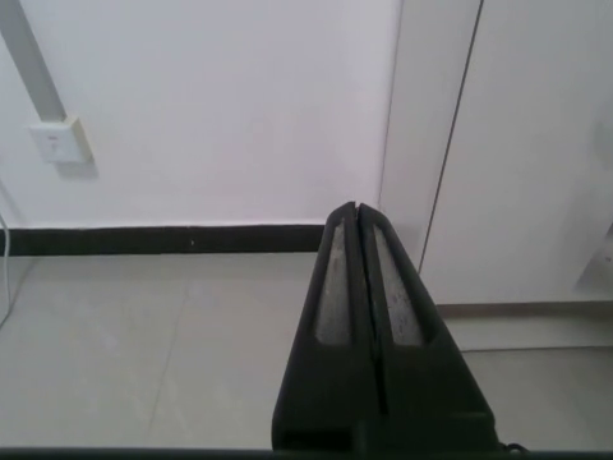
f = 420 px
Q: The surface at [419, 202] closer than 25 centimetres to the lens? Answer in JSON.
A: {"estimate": false}
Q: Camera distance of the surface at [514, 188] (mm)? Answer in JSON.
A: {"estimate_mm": 533}
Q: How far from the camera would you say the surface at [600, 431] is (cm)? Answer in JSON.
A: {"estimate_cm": 67.5}
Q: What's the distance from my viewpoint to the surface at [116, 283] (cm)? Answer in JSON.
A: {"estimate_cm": 88.4}
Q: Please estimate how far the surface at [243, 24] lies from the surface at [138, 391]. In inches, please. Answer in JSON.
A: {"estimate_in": 25.1}
